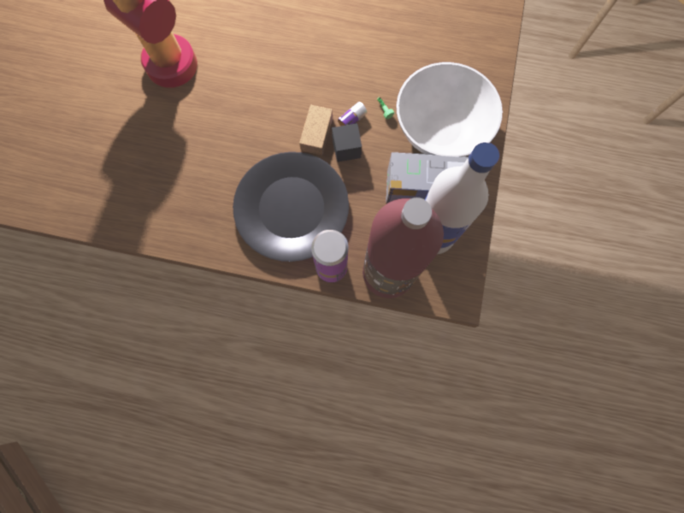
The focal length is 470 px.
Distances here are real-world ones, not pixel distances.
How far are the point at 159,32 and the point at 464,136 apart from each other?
0.54 metres

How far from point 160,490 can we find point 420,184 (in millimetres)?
1318

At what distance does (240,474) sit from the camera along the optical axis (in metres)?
1.49

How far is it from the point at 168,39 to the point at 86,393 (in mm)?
1238

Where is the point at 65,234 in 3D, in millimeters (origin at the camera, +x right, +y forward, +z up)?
(-477, 809, 38)

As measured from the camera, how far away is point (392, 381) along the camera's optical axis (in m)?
1.56

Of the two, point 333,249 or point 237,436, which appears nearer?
point 333,249

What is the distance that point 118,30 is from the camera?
0.91m

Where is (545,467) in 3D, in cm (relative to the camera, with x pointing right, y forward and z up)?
(65.0, 149.5, -67.1)

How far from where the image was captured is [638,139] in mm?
1770

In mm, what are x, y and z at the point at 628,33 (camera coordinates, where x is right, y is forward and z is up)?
(1151, 1882, 893)

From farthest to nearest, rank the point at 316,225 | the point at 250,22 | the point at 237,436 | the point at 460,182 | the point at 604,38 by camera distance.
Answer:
1. the point at 604,38
2. the point at 237,436
3. the point at 250,22
4. the point at 316,225
5. the point at 460,182

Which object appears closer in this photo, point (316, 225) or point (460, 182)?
point (460, 182)

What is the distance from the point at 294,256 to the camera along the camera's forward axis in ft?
2.58

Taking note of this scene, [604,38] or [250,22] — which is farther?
[604,38]

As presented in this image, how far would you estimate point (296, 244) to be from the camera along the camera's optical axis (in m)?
0.80

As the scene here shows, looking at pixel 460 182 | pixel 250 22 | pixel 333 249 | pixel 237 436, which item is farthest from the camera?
pixel 237 436

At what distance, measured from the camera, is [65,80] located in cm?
88.2

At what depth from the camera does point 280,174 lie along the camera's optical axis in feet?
2.72

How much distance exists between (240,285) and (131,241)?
83.8 cm

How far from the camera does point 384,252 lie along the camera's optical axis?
55.4 cm

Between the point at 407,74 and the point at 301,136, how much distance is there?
0.798ft

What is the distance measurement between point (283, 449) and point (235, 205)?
996mm
